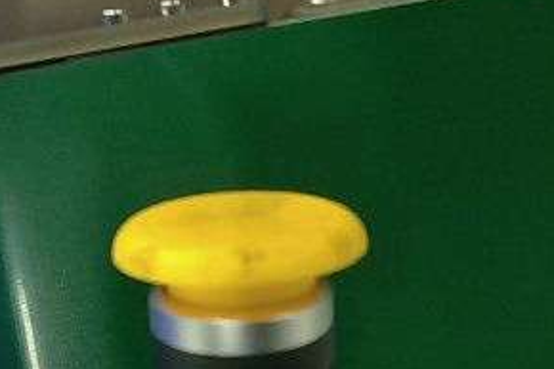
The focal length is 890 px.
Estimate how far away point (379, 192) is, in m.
0.206
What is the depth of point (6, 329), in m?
0.209
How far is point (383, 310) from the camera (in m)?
0.208
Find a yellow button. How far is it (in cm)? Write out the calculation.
Position in the image: (230, 253)
Endpoints: (111, 254), (362, 254)
Size in pixels = 362 − 111 = 251 px
Real size ≈ 4.3 cm
Distance from the camera = focal length × real size / size in pixels = 890 × 4.3 / 251 = 15.2 cm
